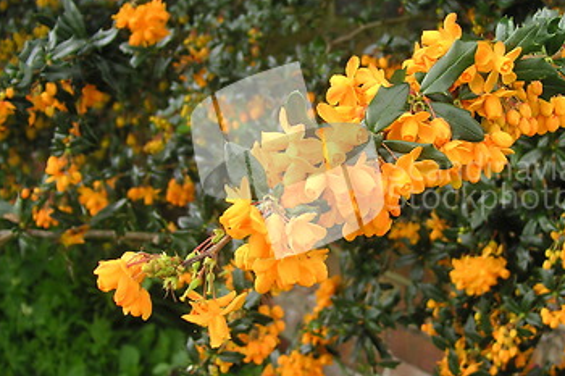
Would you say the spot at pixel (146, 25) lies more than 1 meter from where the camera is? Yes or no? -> yes
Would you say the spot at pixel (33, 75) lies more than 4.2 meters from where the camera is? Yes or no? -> no
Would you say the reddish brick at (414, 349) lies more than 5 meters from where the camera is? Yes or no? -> no
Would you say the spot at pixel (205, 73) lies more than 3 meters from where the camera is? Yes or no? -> no
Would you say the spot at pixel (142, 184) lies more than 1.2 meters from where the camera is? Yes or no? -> yes
